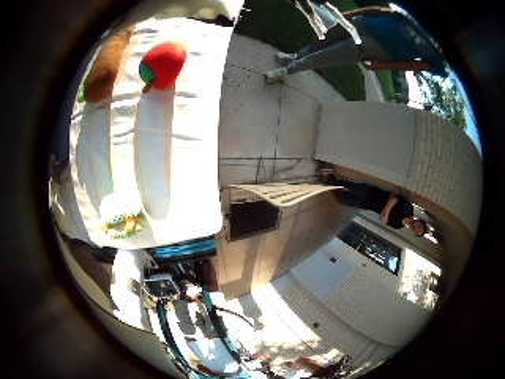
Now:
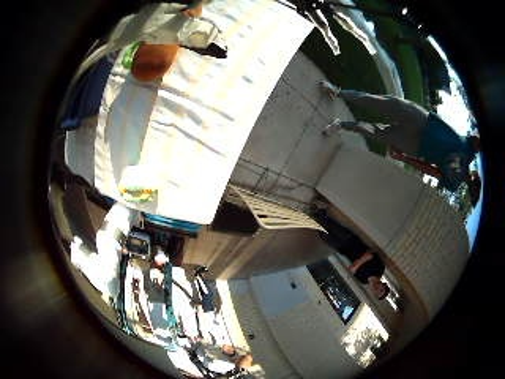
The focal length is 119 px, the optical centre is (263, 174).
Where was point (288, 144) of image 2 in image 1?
[270, 126]
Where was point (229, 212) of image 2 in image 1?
[242, 213]
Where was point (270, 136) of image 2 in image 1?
[249, 125]
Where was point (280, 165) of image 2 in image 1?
[271, 149]
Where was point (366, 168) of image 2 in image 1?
[354, 117]
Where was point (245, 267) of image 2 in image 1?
[281, 263]
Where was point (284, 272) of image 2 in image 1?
[319, 251]
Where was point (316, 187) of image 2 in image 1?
[315, 156]
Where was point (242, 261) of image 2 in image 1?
[276, 258]
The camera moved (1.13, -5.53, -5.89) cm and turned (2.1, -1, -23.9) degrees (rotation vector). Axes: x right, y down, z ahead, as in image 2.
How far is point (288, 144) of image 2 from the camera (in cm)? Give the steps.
Match in image 1: (270, 126)
Lens distortion: small
Corrected for the turn = (270, 126) rotated by (-2.1, 1, 23.9) degrees = (290, 138)
Disparity in y = 138 - 144 = -6 px, too small to triangulate
Depth ≈ 118.2 cm
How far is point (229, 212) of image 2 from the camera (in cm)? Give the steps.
Match in image 1: (242, 213)
Lens distortion: small
Corrected for the turn = (242, 213) rotated by (-2.1, 1, 23.9) degrees = (229, 206)
Disparity in y = 206 - 212 = -6 px, too small to triangulate
Depth ≈ 71.2 cm
